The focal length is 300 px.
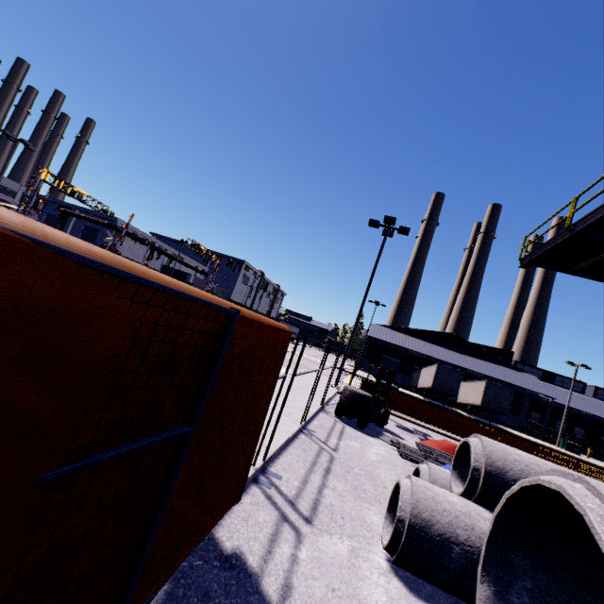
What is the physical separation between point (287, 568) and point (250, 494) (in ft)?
3.95

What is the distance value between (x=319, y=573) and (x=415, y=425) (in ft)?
44.2

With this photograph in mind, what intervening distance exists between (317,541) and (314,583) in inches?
26.1

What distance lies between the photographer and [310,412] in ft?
30.3

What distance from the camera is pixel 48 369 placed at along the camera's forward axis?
2.69ft

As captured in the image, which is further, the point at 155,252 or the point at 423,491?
the point at 155,252

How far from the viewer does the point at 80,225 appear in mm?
55844

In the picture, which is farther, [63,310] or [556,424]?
[556,424]

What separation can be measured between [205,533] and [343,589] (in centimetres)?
162

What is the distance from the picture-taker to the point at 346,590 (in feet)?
10.1

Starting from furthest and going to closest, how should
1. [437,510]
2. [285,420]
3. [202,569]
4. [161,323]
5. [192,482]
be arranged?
[285,420] > [437,510] > [202,569] > [192,482] > [161,323]

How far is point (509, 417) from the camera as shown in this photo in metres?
43.7

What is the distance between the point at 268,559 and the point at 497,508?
2.40 m

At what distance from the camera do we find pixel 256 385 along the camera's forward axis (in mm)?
2768

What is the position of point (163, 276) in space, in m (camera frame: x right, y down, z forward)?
(-0.57, -0.10, 1.25)

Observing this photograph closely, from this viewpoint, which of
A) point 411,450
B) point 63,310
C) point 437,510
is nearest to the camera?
point 63,310

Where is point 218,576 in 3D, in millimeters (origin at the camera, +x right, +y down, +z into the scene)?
(-748, 2456, 2705)

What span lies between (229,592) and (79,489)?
93.4 inches

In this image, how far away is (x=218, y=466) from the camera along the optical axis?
244 cm

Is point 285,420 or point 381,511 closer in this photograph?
point 381,511

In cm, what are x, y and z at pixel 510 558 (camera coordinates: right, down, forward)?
(208, 256, 302)

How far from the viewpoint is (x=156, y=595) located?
92.1 inches

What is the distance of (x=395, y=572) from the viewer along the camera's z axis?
142 inches
